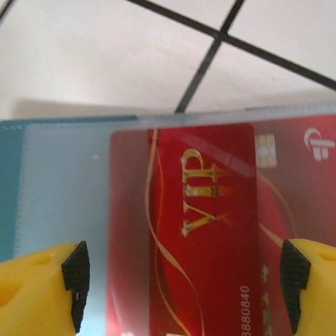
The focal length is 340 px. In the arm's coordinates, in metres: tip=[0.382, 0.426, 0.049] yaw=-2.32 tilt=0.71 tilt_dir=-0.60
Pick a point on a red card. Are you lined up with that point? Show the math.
Red card: at (203, 217)
Going straight down, the gripper lands at: (191, 252)
Error right in the picture ≈ 0.004 m
Error up in the picture ≈ 0.012 m
Picture right, in the arm's axes = (cos(yaw), sin(yaw)) = (cos(-2.32), sin(-2.32)) = (-0.681, -0.732)
Picture up, in the arm's axes = (-sin(yaw), cos(yaw)) = (0.732, -0.681)
Move = error right × picture right + error up × picture up = 0.004 × (-0.681, -0.732) + 0.012 × (0.732, -0.681) = (0.006, -0.011) m
Goal = tip + move = (0.382, 0.426) + (0.006, -0.011) = (0.388, 0.415) m
Length of the move = √(0.006² + (-0.011)²) = 0.013 m
Lined up (within 0.02 m)? 0.013 < 0.02, so yes
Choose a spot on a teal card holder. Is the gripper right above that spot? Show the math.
Teal card holder: at (5, 183)
Going straight down, the gripper lands at: (191, 252)
Error right in the picture ≈ -0.071 m
Error up in the picture ≈ 0.025 m
Picture right, in the arm's axes = (cos(yaw), sin(yaw)) = (cos(-2.32), sin(-2.32)) = (-0.681, -0.732)
Picture up, in the arm's axes = (-sin(yaw), cos(yaw)) = (0.732, -0.681)
Move = error right × picture right + error up × picture up = -0.071 × (-0.681, -0.732) + 0.025 × (0.732, -0.681) = (0.067, 0.035) m
Goal = tip + move = (0.382, 0.426) + (0.067, 0.035) = (0.449, 0.461) m
Length of the move = √(0.067² + 0.035²) = 0.076 m
Lined up (within 0.02 m)? 0.076 ≥ 0.02, so no
